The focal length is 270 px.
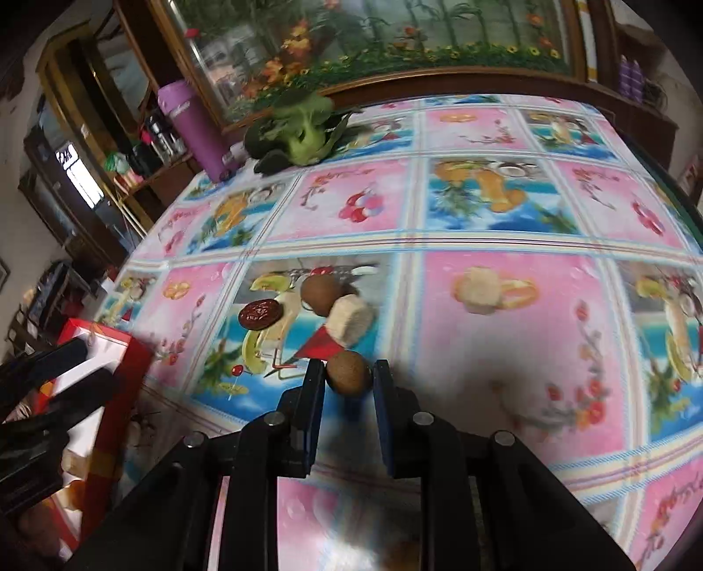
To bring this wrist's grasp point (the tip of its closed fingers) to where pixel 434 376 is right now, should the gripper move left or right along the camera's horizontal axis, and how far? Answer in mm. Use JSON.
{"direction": "right", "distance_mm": 41}

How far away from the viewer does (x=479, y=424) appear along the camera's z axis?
104 mm

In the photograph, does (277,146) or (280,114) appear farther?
(277,146)

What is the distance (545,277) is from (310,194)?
231 mm

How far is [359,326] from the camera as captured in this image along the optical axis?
0.143 m

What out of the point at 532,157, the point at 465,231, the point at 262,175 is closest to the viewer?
the point at 465,231

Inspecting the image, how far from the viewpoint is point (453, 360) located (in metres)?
0.127

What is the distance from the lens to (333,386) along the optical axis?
11.4cm

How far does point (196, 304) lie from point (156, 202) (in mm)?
2103

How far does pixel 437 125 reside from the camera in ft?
0.978

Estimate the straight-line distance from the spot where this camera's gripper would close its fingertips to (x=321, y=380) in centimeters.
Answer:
2.9

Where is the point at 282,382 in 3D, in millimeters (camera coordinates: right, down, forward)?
(-38, 49, 149)

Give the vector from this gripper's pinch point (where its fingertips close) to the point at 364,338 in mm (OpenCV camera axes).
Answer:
(8, -13, 21)

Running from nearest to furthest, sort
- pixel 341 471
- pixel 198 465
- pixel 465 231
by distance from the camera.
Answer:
pixel 198 465, pixel 341 471, pixel 465 231

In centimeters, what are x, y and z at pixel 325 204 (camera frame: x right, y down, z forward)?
(-2.2, -8.9, 24.7)

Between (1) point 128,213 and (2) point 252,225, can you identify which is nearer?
(2) point 252,225

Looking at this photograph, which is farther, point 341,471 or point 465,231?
point 465,231

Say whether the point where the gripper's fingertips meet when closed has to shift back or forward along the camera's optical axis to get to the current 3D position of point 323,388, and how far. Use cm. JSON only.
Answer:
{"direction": "back", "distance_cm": 2.5}

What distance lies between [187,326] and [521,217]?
11.24 inches

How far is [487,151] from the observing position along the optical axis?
0.235 meters

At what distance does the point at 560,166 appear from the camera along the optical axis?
19.0 cm

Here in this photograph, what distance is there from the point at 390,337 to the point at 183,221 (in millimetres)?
395

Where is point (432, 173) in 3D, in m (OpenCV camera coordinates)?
(0.080, -0.118, 0.230)

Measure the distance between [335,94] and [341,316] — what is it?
45.20 inches

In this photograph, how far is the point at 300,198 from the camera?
0.272 metres

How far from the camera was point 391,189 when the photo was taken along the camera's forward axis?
0.759 ft

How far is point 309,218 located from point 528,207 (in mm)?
190
